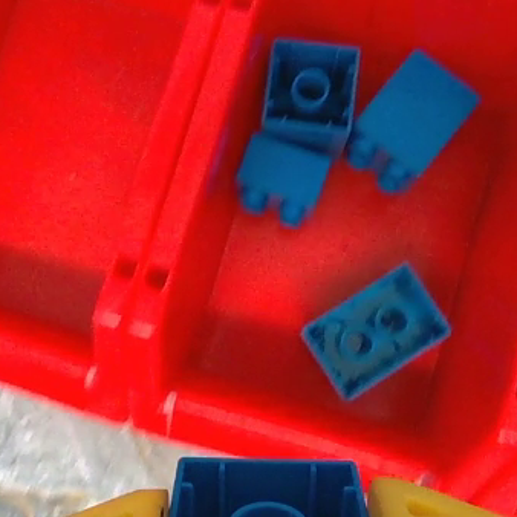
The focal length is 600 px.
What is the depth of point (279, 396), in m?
0.240
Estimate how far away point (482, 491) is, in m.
0.190
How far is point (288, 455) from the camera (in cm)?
21.1
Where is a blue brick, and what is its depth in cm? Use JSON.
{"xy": [419, 107], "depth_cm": 22.2}
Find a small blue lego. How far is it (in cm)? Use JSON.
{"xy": [283, 175], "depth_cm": 22.2}
